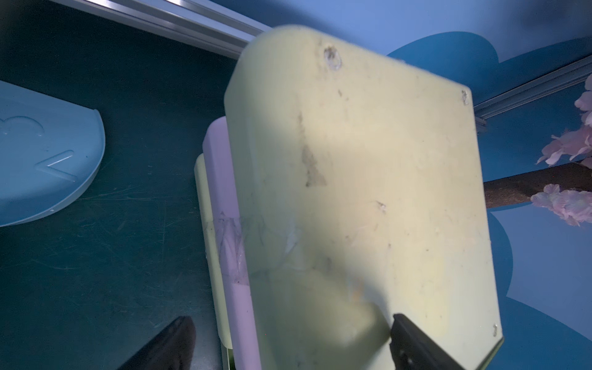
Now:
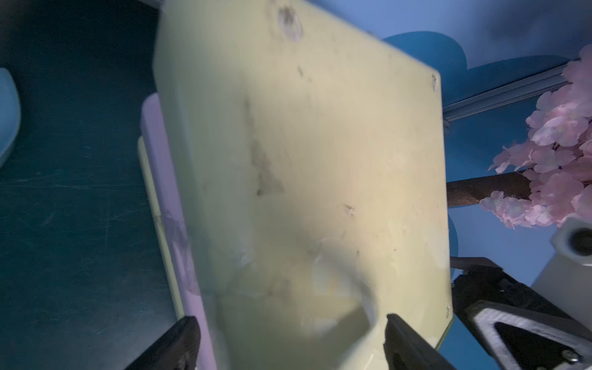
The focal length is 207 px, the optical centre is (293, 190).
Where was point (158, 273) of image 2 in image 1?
[205, 274]
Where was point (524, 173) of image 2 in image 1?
[582, 162]
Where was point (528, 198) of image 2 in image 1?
[590, 189]
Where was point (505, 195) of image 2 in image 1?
[562, 188]
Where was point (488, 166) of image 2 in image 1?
[536, 159]
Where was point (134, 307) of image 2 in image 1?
[185, 305]
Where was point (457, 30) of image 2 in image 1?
[481, 26]
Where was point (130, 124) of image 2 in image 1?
[181, 144]
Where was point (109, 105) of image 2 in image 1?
[166, 129]
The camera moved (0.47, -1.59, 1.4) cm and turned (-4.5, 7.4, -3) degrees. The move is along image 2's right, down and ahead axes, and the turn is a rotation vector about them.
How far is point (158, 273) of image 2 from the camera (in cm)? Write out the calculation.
Match in image 1: (205, 274)
Lens distortion: small, but non-square pixels can throw off triangulation
Depth by eye ≈ 23.1 cm
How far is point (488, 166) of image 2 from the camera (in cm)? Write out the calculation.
Match in image 1: (536, 159)
Lens distortion: small
With the camera's turn undone = (536, 159) rotated by (4.5, -7.4, 3) degrees = (484, 158)
Disparity in y = 158 - 166 = -8 px, too small to triangulate
Depth by eye ≈ 53.3 cm
